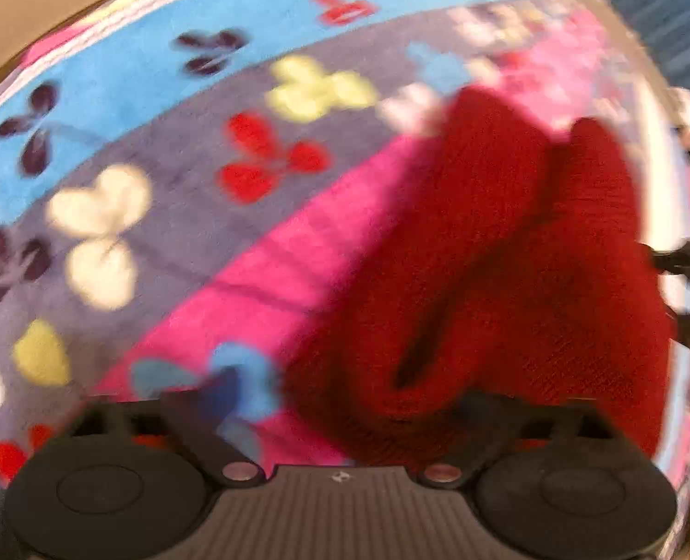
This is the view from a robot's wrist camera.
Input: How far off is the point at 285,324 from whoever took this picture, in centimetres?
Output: The depth is 16.6 cm.
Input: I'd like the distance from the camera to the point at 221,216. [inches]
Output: Roughly 6.5 in.
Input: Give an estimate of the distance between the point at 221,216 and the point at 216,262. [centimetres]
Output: The distance is about 2.4 cm.
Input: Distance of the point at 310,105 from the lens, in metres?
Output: The depth is 0.196 m.
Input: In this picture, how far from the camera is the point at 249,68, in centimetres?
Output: Estimated at 18.6 cm.
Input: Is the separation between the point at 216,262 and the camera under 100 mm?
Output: no
